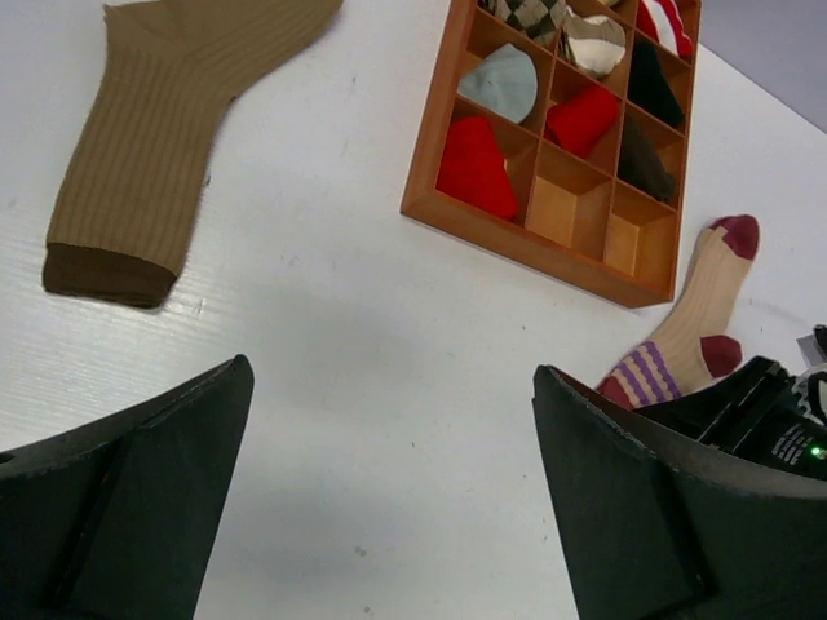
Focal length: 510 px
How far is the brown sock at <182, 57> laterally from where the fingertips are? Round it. Left 16 centimeters
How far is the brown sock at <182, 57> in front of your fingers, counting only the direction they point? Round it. About 28 centimeters
